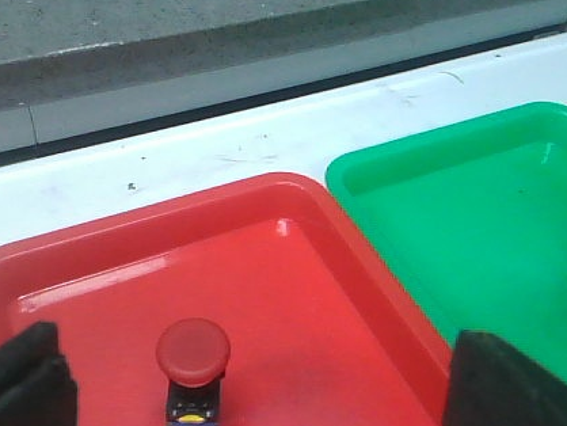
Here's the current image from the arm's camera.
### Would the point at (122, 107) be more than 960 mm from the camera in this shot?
no

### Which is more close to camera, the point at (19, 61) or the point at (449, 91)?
The point at (19, 61).

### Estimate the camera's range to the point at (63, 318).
Maybe 438 mm.

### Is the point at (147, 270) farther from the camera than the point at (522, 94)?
no

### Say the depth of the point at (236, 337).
Roughly 437 mm.

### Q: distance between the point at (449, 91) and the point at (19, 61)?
Best guess: 400 mm.

